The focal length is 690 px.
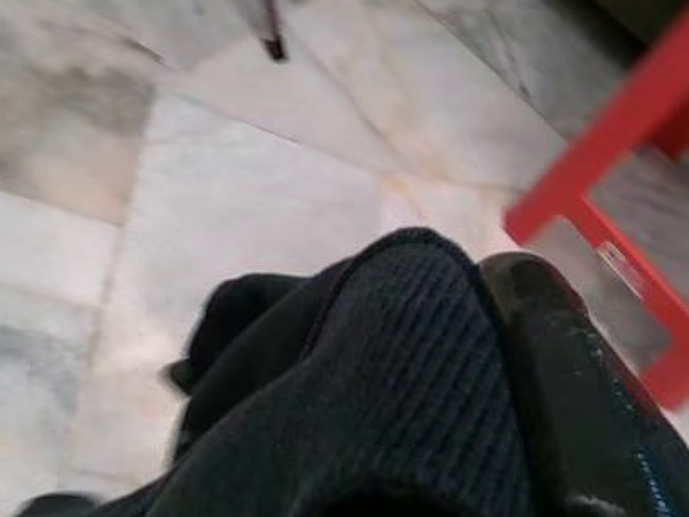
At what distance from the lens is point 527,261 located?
0.08m

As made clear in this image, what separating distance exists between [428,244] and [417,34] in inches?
43.03

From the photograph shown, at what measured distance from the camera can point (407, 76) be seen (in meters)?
1.05

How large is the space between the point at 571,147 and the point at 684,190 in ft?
1.13

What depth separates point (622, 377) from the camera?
6.6 centimetres

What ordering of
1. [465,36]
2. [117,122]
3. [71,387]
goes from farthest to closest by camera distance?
[465,36], [117,122], [71,387]

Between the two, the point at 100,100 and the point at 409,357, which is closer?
the point at 409,357

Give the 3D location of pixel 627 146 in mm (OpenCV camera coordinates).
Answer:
(308, -122, 752)

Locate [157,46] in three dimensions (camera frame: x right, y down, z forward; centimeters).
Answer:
(-26.2, -29.8, 99.8)

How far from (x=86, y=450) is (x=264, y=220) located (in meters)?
0.34

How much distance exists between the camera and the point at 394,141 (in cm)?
98.3

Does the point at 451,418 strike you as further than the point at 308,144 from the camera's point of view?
No

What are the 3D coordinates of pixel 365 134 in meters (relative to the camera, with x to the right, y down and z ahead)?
(0.031, -0.173, 0.980)

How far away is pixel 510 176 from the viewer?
98.6cm

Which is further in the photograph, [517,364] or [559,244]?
[559,244]

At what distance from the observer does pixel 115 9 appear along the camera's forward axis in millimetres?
1020

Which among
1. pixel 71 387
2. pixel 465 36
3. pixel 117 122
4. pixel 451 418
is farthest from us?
pixel 465 36

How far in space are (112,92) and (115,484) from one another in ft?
1.71

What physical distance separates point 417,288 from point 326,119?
3.071ft

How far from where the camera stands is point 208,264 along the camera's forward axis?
2.753 ft

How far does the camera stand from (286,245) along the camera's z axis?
0.87m

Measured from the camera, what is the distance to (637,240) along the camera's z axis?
96.9 cm

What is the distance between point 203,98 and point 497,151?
0.42 meters
